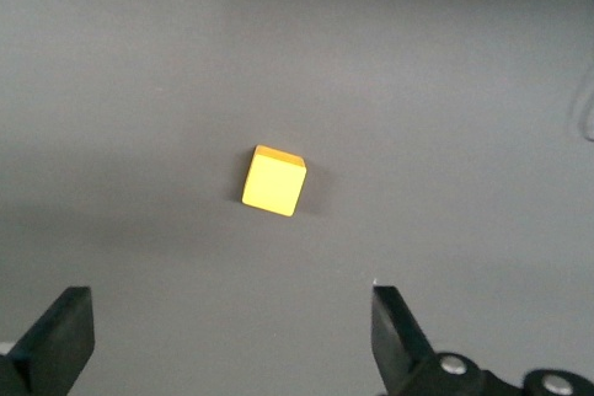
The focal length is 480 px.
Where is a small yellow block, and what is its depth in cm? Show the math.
Location: (277, 175)
Edges: (248, 173), (300, 188)
Size in the image = √((300 − 248)² + (188 − 173)²) = 54 px
Real size ≈ 5.1 cm
Depth = focal length × real size ÷ size in the image = 480 × 5.1 ÷ 54 = 45.3 cm
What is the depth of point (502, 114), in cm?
48.9
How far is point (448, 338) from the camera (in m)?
0.53
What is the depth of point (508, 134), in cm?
49.1
